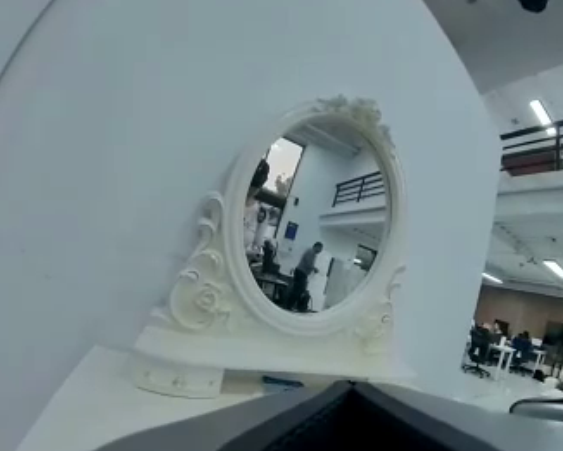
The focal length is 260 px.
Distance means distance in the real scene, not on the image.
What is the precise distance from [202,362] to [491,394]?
15.408 feet

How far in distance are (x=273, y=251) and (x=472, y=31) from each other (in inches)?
214.53

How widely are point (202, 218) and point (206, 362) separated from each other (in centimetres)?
31.0

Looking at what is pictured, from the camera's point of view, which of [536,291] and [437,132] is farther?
[536,291]

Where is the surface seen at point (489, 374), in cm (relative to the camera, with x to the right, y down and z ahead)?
(397.7, 295.5, 355.6)

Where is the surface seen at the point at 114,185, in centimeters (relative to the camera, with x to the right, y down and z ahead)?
(-39.3, -9.7, 60.1)

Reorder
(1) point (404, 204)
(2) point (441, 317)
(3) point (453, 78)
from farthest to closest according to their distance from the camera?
(3) point (453, 78), (2) point (441, 317), (1) point (404, 204)

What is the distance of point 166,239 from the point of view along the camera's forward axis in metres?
0.63

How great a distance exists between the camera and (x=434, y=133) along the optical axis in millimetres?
874

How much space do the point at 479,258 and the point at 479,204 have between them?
0.26m

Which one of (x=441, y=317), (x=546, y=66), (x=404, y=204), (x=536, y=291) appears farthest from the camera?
(x=536, y=291)

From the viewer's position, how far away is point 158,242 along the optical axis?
24.50 inches

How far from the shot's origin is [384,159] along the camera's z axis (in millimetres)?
770

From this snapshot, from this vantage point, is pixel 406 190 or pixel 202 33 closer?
pixel 202 33

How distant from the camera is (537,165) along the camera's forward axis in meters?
2.33

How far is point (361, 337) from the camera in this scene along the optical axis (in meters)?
0.72

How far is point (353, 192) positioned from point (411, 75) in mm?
555

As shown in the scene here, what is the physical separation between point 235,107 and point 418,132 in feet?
2.08

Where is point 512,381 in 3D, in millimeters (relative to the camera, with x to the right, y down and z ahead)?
(4454, 3125, 3314)

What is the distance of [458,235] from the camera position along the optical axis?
90.3cm

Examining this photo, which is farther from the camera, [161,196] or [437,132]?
[437,132]

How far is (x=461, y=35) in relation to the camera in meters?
3.48

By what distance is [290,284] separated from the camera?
27.45 inches
